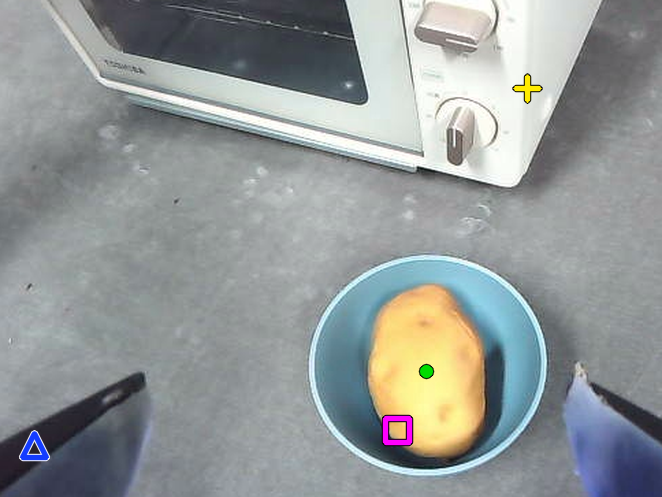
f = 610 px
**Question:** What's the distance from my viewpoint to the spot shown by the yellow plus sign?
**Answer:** 32.3 cm

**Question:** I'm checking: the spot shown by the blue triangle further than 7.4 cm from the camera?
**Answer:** yes

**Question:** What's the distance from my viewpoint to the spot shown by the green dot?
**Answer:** 30.5 cm

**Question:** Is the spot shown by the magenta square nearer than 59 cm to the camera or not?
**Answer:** yes

